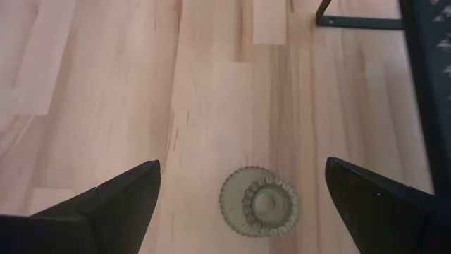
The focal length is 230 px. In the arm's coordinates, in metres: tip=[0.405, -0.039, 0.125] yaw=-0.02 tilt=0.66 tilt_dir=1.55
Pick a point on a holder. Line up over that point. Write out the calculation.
Holder: at (258, 202)
Going straight down, the gripper lands at: (233, 184)
Error right in the image ≈ 0.012 m
Error up in the image ≈ -0.017 m
Image right, in the arm's axes = (cos(yaw), sin(yaw)) = (cos(-0.02), sin(-0.02)) = (1.000, -0.020)
Image up, in the arm's axes = (-sin(yaw), cos(yaw)) = (0.020, 1.000)
Move = error right · image right + error up · image up = 0.012 · (1.000, -0.020) + (-0.017) · (0.020, 1.000) = (0.012, -0.017) m
Target = tip + move = (0.405, -0.039) + (0.012, -0.017) = (0.417, -0.056) m
Distance to move = √(0.012² + (-0.017)²) = 0.021 m
Already lined up (within 0.02 m)? 0.021 ≥ 0.02, so no
